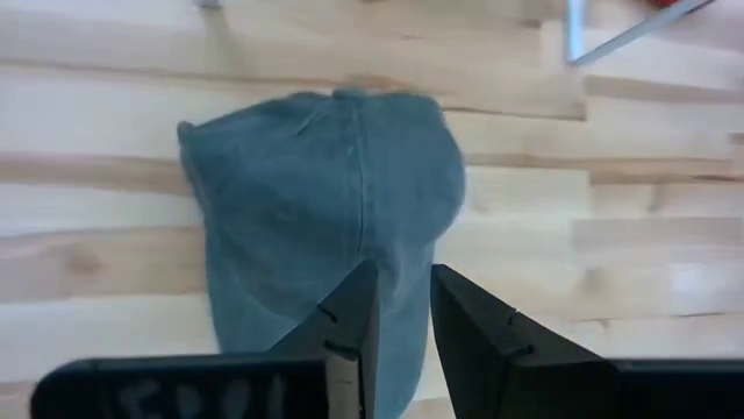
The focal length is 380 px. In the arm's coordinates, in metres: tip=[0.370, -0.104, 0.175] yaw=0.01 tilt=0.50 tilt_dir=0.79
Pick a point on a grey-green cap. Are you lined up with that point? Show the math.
Grey-green cap: pixel (327, 221)
Going straight down, the gripper lands at: (340, 253)
Gap right in the picture: about -0.008 m
Gap up in the picture: about 0.015 m
Picture right, in the arm's axes = (cos(yaw), sin(yaw)) = (cos(0.01), sin(0.01)) = (1.000, 0.010)
Picture up, in the arm's axes = (-sin(yaw), cos(yaw)) = (-0.010, 1.000)
Move = gap right * picture right + gap up * picture up = -0.008 * (1.000, 0.010) + 0.015 * (-0.010, 1.000) = (-0.008, 0.015) m
Target = tip + move = (0.370, -0.104) + (-0.008, 0.015) = (0.362, -0.089) m
Length of the move = sqrt((-0.008)^2 + 0.015^2) = 0.017 m
Lined up (within 0.02 m)? 0.017 < 0.02, so yes
